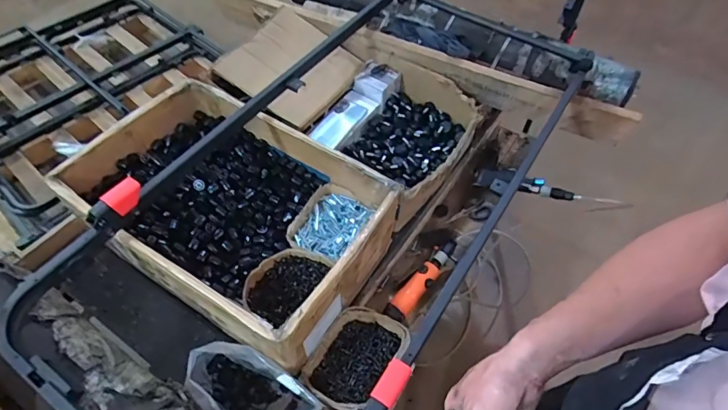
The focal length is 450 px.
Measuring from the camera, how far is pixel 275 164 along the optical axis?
945mm

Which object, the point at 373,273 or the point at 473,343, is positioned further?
the point at 473,343

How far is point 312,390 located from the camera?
2.367ft

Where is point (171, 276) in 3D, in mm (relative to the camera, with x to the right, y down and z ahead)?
(-294, 110, 692)

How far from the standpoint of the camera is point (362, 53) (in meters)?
1.142

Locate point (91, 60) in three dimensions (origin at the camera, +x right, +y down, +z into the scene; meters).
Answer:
(-1.378, -0.730, 2.282)

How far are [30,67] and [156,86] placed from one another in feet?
1.986

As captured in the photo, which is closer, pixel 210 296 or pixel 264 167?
pixel 210 296

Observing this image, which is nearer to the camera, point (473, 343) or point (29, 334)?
point (29, 334)

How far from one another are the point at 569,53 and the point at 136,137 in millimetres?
916

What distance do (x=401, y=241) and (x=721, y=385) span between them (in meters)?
0.682

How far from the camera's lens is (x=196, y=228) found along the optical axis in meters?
0.873

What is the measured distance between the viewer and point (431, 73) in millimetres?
1068

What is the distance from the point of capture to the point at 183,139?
3.187 ft

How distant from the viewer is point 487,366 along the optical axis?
494 mm

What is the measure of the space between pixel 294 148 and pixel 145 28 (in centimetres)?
203.4

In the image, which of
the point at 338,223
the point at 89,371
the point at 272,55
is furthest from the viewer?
the point at 272,55

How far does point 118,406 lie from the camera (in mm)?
563

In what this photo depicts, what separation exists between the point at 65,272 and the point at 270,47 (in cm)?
71.4

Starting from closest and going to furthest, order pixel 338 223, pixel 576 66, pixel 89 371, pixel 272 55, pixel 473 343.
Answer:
pixel 89 371 < pixel 338 223 < pixel 576 66 < pixel 272 55 < pixel 473 343

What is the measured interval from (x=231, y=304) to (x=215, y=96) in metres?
0.495

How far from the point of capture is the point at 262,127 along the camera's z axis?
0.934m

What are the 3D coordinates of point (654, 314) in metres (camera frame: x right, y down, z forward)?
(0.301, 0.113, 0.468)
